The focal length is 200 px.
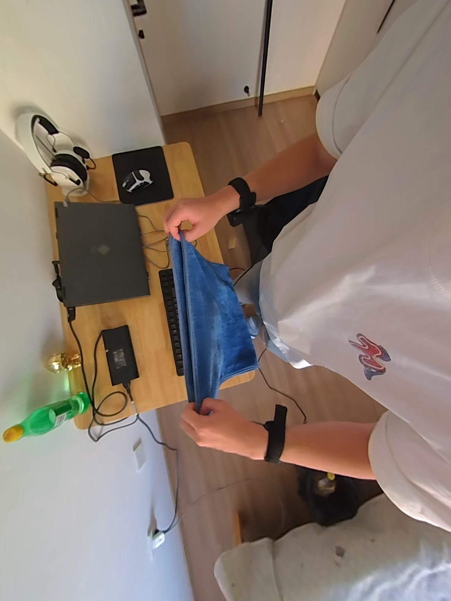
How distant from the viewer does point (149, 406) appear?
0.66 metres

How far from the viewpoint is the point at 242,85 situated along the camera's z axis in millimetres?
1848

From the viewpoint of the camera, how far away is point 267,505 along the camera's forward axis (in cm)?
126.6

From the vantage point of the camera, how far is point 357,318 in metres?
0.25

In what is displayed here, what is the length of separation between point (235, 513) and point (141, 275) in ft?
4.91

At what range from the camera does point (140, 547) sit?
104.3cm

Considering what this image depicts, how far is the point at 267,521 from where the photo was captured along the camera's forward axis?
1.25 m

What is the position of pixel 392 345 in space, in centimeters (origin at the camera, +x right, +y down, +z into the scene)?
(17.8, 4.8, 21.7)

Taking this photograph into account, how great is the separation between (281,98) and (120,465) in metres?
3.33

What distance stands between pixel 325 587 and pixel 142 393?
3.140 ft

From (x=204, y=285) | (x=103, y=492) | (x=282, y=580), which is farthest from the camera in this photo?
(x=103, y=492)

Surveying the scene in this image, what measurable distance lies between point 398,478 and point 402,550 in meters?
1.02

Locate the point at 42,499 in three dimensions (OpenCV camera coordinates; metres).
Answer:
(-0.865, 0.942, 0.961)

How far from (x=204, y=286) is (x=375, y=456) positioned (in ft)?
1.36

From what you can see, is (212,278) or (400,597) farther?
(400,597)

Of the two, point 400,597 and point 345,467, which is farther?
point 400,597

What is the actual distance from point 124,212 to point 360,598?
5.314 feet

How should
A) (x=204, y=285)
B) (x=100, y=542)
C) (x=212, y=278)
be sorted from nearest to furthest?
1. (x=204, y=285)
2. (x=212, y=278)
3. (x=100, y=542)

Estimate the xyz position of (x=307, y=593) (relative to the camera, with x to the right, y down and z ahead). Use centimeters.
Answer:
(29.5, 105.0, 73.0)

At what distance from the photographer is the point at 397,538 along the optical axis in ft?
2.68

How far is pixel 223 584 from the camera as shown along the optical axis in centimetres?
81.2

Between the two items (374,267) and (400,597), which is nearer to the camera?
(374,267)

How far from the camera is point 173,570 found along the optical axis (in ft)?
3.54
